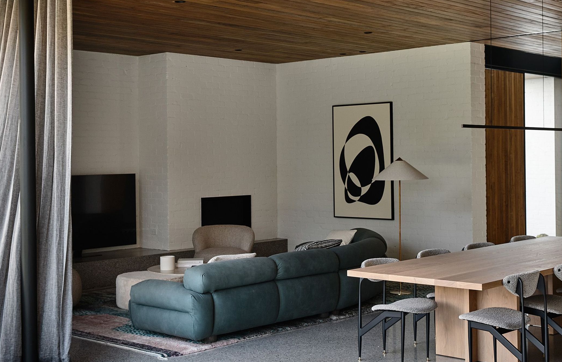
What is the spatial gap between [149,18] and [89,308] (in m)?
2.95

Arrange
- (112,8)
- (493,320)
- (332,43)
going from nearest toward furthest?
(493,320), (112,8), (332,43)

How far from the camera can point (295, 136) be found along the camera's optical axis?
10.5 m

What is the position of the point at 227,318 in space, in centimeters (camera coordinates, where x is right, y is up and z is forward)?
(-43, -110, 601)

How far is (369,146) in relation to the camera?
31.7 ft

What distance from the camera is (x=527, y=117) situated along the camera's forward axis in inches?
484

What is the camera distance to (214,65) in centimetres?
980

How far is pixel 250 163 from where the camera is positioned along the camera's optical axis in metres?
10.3

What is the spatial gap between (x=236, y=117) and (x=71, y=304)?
17.3 ft

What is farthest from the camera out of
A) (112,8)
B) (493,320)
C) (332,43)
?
(332,43)

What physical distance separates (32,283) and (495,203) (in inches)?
243

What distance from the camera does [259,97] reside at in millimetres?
10413

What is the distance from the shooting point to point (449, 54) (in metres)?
8.87

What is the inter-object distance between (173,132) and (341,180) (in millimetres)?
2321

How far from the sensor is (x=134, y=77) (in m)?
9.57

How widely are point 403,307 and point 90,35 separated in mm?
4613

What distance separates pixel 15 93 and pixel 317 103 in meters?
5.51

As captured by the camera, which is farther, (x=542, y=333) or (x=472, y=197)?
(x=472, y=197)

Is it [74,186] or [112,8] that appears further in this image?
[74,186]

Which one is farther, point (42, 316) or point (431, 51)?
point (431, 51)

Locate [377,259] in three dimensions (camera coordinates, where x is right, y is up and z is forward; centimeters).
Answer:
(77, -62, 593)

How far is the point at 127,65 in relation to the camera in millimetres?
9492

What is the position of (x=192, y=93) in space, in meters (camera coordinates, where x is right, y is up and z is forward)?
(-1.14, 1.13, 9.57)
